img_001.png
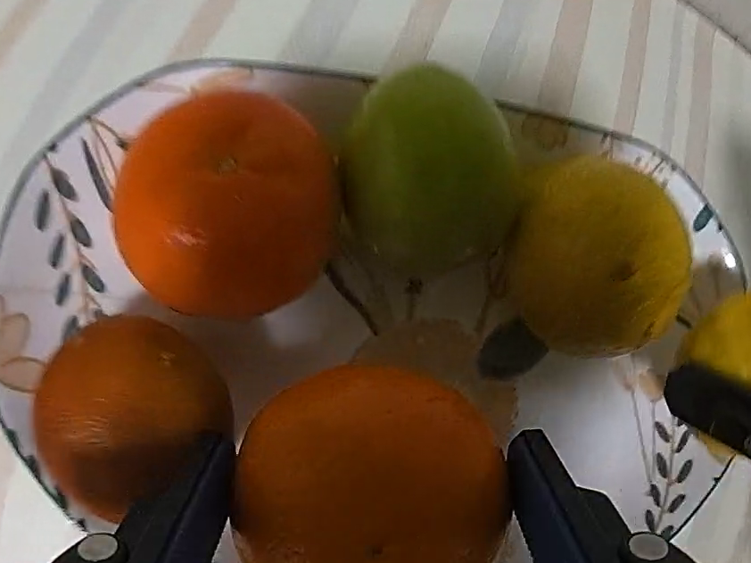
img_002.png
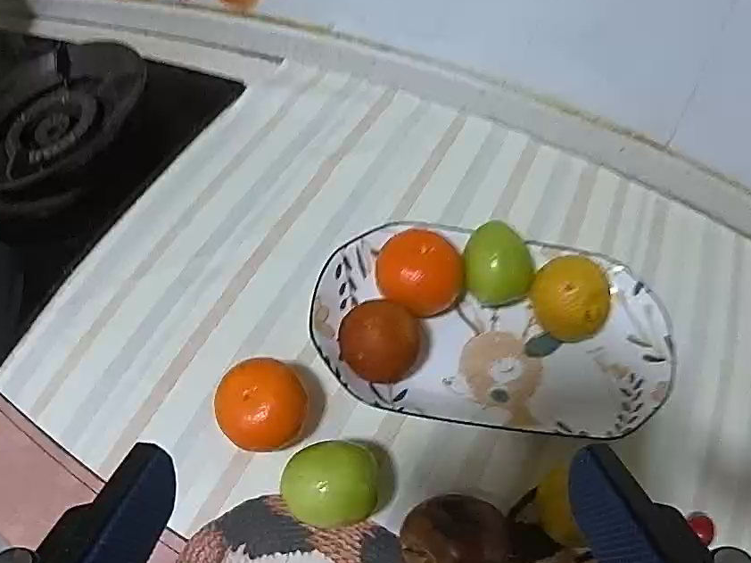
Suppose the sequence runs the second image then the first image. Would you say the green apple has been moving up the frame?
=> yes
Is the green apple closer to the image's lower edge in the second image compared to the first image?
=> yes
